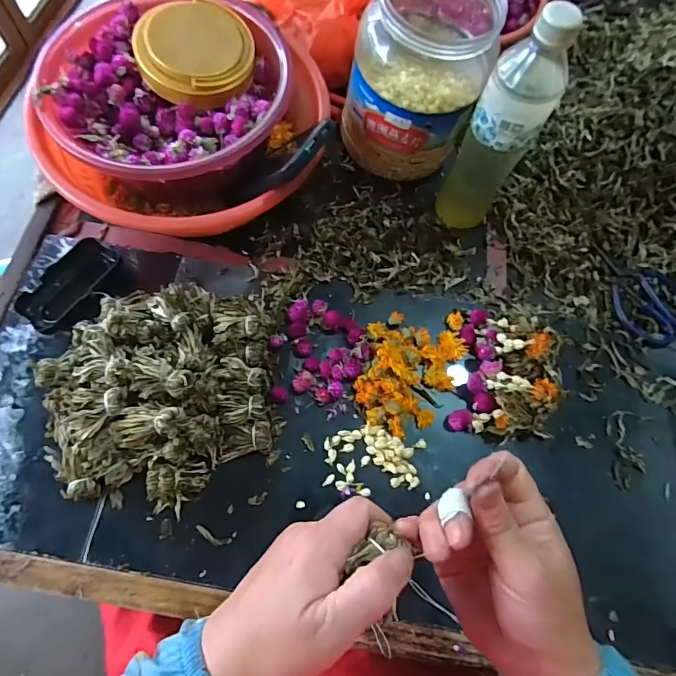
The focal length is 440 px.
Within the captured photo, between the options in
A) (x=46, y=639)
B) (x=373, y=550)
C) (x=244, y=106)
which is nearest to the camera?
(x=373, y=550)

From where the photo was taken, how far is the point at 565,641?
9.82 inches

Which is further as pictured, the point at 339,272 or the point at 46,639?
the point at 46,639

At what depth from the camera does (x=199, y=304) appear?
442 mm

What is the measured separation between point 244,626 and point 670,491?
417mm

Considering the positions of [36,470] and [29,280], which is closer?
[36,470]

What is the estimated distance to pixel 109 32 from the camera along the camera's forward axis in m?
0.45

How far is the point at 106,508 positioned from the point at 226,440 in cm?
12.0

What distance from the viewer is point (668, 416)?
18.07 inches

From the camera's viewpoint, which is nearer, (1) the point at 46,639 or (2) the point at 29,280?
(2) the point at 29,280

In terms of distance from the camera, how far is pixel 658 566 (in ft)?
1.37

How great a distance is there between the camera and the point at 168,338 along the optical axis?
422 mm

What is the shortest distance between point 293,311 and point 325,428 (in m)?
0.12

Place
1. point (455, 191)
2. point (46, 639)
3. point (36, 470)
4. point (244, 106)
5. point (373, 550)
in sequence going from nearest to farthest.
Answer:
1. point (373, 550)
2. point (36, 470)
3. point (244, 106)
4. point (455, 191)
5. point (46, 639)

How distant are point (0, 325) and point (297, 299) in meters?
0.31

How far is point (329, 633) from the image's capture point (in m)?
0.22

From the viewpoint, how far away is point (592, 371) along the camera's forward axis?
1.548 ft

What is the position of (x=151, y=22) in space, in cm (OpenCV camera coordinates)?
(-18.7, -31.5, 42.5)

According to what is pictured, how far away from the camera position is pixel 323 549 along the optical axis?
0.25 meters

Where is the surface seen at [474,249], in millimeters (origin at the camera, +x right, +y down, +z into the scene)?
(159, -104, 522)

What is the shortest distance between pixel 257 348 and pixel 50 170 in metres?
0.26

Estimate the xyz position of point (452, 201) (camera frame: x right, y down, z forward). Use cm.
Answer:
(13.1, -15.8, 51.3)

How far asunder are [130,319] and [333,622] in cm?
31.3
